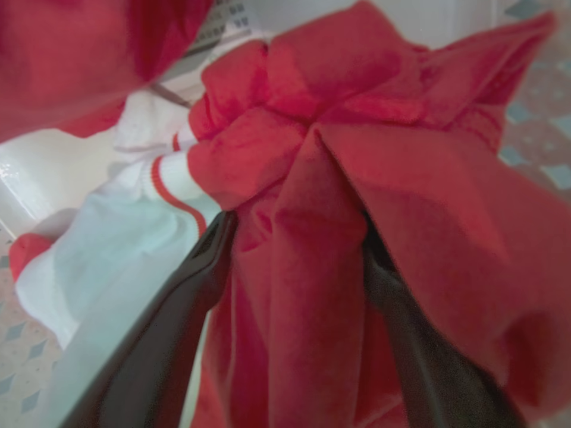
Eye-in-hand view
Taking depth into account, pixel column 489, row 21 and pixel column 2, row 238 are 0.199 metres apart.
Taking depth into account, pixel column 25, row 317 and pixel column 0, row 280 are 0.018 metres apart.
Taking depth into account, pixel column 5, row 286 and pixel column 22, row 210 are 0.030 metres apart.
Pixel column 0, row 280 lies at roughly 0.104 metres from the camera.
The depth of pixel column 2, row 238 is 0.107 metres.
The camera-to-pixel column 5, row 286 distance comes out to 0.105 metres.
